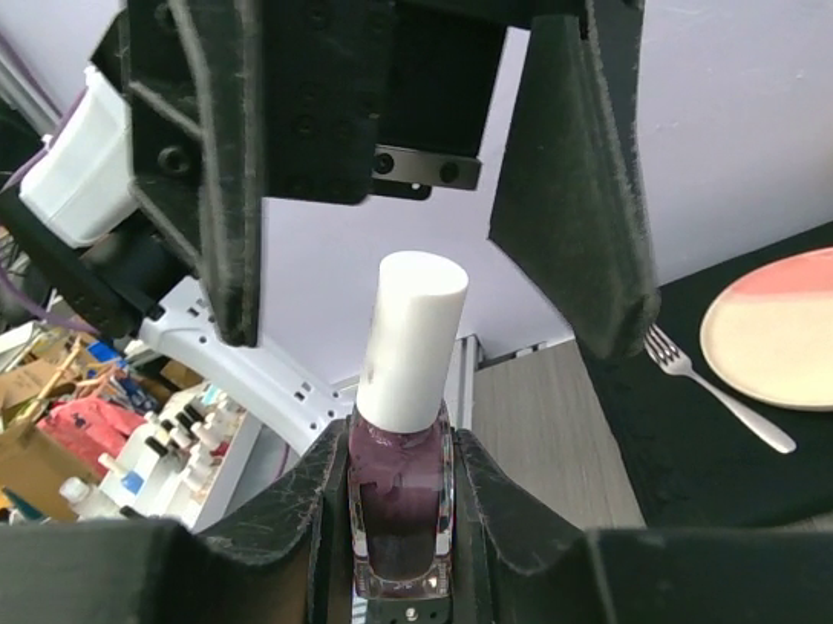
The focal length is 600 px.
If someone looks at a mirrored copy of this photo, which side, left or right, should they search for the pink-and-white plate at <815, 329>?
left
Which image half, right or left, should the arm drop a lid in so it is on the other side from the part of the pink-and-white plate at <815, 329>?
left
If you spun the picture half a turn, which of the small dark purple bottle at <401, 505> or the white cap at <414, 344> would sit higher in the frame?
the small dark purple bottle
